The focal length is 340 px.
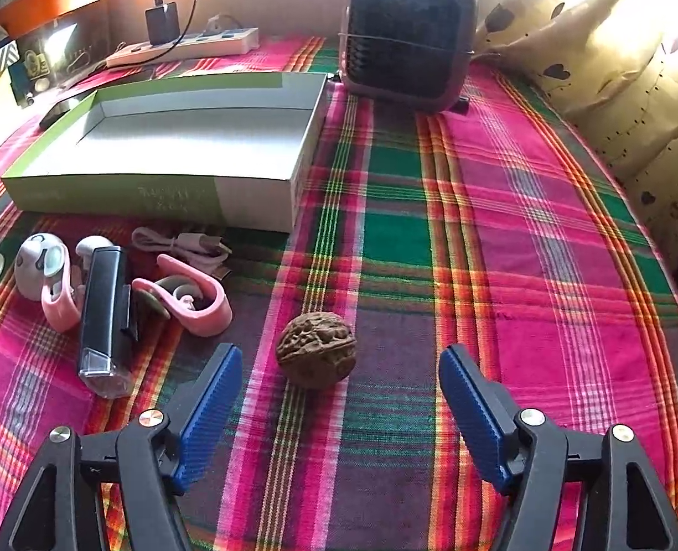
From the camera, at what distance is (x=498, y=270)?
0.171 m

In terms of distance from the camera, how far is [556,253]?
0.598 ft

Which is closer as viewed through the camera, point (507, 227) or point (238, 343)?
point (238, 343)

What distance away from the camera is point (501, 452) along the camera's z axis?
0.065 meters

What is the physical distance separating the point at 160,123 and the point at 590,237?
1.180 ft

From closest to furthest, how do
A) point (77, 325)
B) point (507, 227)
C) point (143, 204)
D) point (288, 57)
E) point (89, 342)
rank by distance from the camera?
point (89, 342)
point (77, 325)
point (143, 204)
point (507, 227)
point (288, 57)

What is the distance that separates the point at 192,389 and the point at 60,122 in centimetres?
29.6

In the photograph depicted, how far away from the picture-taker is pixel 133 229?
17.6 cm

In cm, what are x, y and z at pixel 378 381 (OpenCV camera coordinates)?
(1.6, 4.3, 13.3)

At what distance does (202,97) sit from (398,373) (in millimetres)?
271

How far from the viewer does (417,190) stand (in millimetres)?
207

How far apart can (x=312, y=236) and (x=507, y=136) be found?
22.6 centimetres

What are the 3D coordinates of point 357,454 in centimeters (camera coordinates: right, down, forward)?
(0.7, 6.7, 11.4)

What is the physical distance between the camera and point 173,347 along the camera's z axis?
0.136 meters

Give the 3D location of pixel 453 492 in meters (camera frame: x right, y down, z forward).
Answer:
(0.043, 0.082, 0.105)

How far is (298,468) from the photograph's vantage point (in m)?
0.110

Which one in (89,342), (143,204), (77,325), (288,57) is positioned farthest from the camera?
(288,57)

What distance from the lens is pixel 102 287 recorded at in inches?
4.76

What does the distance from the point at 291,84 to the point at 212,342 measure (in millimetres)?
211

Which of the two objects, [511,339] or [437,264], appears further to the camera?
[437,264]

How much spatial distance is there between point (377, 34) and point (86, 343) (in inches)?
11.57

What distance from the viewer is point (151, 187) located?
157 mm

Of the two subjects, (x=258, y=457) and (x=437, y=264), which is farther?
(x=437, y=264)
